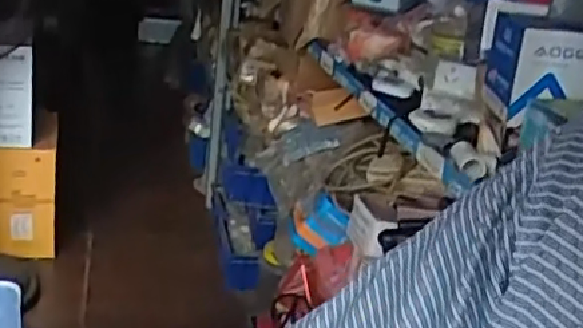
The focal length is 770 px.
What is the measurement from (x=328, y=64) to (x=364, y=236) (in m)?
0.394

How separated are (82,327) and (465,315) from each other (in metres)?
1.864

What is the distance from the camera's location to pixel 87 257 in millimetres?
2263

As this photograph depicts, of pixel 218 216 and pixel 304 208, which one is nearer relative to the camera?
pixel 304 208

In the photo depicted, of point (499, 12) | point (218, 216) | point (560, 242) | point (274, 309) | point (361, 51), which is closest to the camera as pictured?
point (560, 242)

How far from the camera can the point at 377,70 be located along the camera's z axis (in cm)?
126.1

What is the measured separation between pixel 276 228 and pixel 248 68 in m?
0.455

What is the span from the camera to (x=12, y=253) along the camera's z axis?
90.69 inches

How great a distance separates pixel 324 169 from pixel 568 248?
1.215 m

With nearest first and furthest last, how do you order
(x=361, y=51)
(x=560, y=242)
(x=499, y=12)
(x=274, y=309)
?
1. (x=560, y=242)
2. (x=499, y=12)
3. (x=361, y=51)
4. (x=274, y=309)

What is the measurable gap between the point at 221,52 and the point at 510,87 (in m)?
1.864

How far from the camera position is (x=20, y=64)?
78.36 inches

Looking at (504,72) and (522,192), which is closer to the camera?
(522,192)

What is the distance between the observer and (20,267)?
221.5 cm

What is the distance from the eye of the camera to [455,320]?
0.285 meters

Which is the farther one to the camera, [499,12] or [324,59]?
[324,59]

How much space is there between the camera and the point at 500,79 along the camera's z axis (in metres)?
0.795

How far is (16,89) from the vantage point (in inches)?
80.35

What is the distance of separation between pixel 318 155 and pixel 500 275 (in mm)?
1232

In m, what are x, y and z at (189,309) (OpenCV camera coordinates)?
(-0.283, 0.403, 2.123)

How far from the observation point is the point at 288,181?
5.011 feet

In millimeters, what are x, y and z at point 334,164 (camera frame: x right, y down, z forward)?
(82, 0, 1457)

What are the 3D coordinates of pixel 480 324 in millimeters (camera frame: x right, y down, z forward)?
(68, 58, 279)
